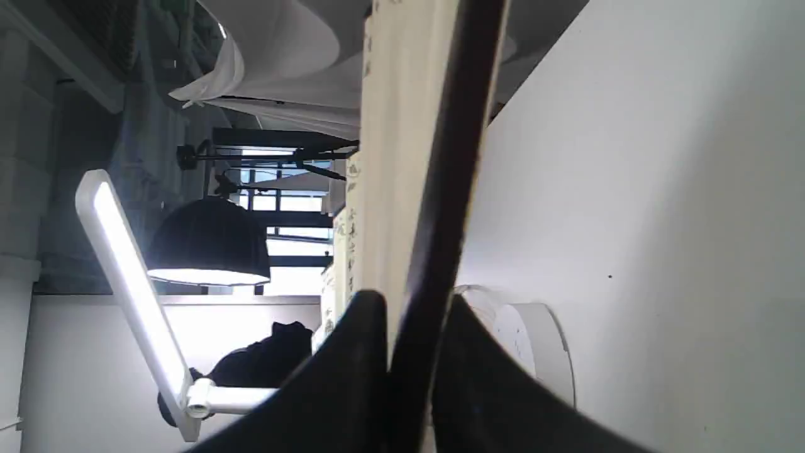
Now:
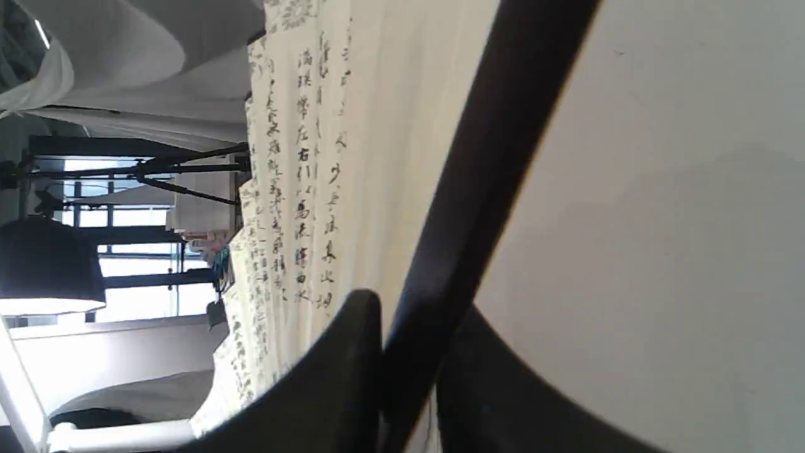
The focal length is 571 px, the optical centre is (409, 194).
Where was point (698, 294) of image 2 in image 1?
out of view
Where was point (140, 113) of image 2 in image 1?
[301, 103]
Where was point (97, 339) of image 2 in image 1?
[262, 311]
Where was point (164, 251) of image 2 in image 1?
[322, 236]
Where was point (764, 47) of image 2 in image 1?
out of view
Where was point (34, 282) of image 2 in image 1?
[211, 256]
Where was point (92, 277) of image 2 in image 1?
[259, 255]
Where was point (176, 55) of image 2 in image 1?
[331, 47]
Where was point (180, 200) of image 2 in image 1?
[333, 186]
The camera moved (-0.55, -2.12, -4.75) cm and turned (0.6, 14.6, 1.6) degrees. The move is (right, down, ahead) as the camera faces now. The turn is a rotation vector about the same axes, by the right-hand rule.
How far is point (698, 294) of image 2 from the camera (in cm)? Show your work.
In image 1: out of view, so can't triangulate
Depth by eye ≈ 24.9 cm
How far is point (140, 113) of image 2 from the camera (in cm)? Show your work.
In image 1: (301, 103)
Lens distortion: small
With the camera's turn undone = (301, 103) rotated by (-0.6, -14.6, -1.6) degrees = (137, 107)
Parallax in y = 107 − 113 = -6 px, too small to triangulate
Depth by eye ≈ 262.4 cm
